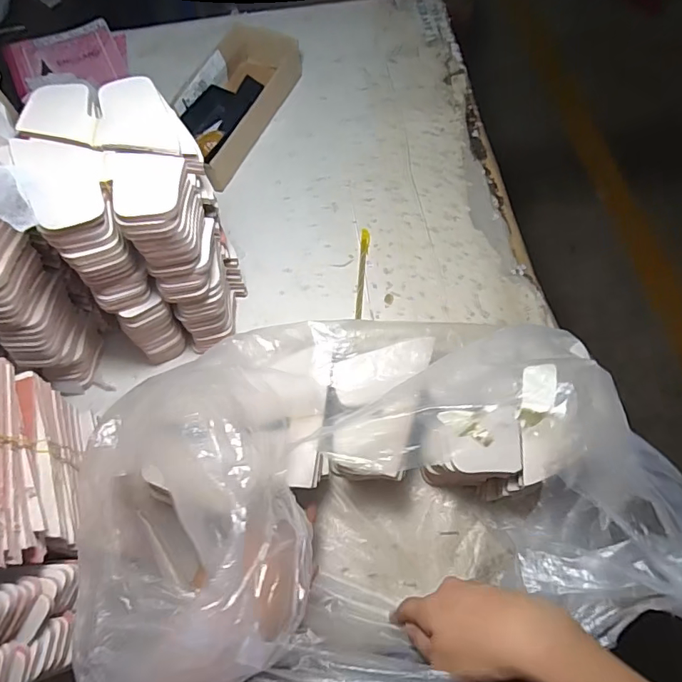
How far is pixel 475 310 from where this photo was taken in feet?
2.068

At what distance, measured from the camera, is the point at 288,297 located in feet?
2.123

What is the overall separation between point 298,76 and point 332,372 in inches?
21.65

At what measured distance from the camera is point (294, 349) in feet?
1.588

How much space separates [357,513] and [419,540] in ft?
0.239

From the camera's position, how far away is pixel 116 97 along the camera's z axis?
0.460m

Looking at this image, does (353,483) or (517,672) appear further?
(353,483)

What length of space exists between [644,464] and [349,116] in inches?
25.46

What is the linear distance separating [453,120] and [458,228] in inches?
8.10

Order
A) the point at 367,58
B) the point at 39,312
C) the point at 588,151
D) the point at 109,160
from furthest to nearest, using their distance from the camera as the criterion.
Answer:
the point at 588,151 → the point at 367,58 → the point at 39,312 → the point at 109,160

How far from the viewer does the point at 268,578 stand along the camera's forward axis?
0.883 ft

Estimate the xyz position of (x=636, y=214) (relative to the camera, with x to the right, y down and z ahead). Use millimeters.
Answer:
(1092, -468, 1776)

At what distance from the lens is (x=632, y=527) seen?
0.354 metres

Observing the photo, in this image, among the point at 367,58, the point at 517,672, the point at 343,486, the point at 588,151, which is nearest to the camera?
the point at 517,672

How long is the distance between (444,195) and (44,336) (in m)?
0.546

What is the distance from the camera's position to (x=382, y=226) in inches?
27.01

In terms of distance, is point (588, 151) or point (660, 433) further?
point (588, 151)

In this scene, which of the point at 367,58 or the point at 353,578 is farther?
the point at 367,58

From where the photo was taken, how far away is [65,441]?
45.3 centimetres

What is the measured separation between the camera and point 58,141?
1.422 ft

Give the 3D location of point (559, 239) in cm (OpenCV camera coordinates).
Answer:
(70.8, -32.9, 155.7)

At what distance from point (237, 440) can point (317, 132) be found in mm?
598

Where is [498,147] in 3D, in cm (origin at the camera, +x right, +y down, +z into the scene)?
(50.4, -62.0, 153.9)
